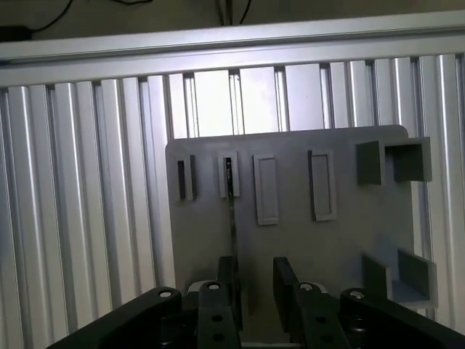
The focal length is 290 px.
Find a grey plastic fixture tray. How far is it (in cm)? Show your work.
Location: (323, 195)
Endpoints: (172, 243), (412, 227)
Apparent size = √((412 - 172)² + (243 - 227)²) = 241 px
Actual size ≈ 20.5 cm
Distance = focal length × actual size / apparent size = 290 × 20.5 / 241 = 24.7 cm
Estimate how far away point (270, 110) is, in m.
0.248
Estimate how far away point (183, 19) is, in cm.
109.7
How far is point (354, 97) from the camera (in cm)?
24.9
